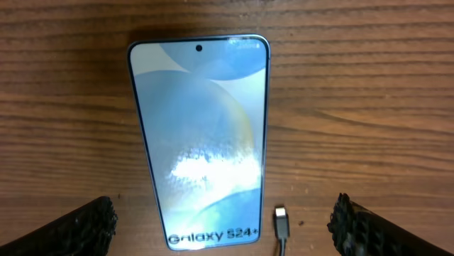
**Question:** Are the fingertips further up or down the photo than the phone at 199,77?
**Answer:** In the photo, the fingertips appear further down.

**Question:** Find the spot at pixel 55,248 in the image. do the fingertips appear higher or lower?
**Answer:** In the image, the fingertips appear higher than the spot at pixel 55,248.

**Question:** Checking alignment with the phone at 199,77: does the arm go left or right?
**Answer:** Should be left.

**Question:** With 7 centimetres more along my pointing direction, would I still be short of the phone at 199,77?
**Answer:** nope

